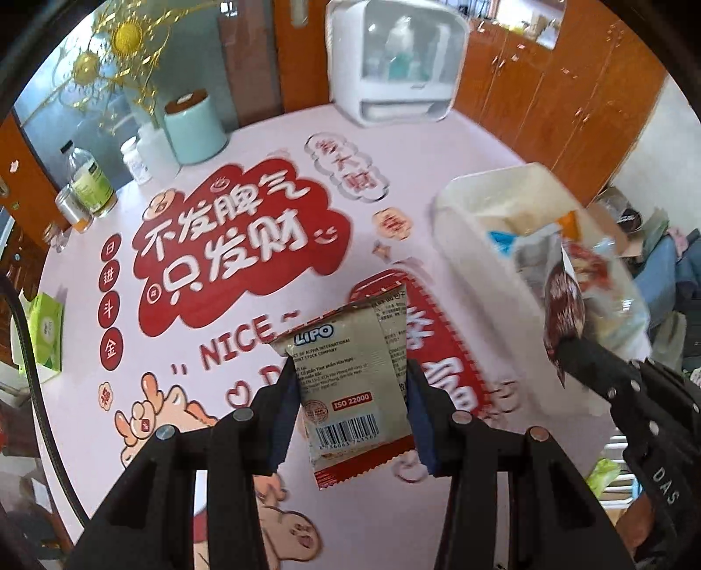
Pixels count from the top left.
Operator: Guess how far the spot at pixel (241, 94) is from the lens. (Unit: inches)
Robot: It's roughly 17 in from the lens.
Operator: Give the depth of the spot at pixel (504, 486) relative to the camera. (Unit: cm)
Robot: Maybe 20 cm.
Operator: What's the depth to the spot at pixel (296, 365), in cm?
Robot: The depth is 11 cm.
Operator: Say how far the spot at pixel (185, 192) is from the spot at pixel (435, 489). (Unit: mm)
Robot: It comes to 542 mm.
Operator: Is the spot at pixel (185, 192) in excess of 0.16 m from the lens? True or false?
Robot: True.
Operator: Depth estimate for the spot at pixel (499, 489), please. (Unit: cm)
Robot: The camera is 20 cm from the spot at pixel (499, 489).
